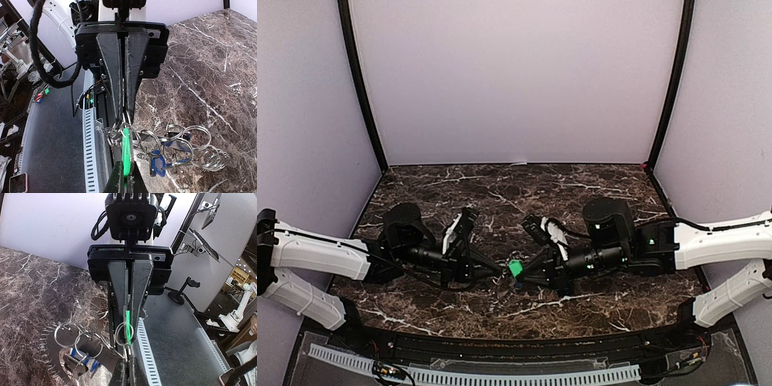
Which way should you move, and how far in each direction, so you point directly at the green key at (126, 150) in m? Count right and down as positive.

(0.001, -0.021)

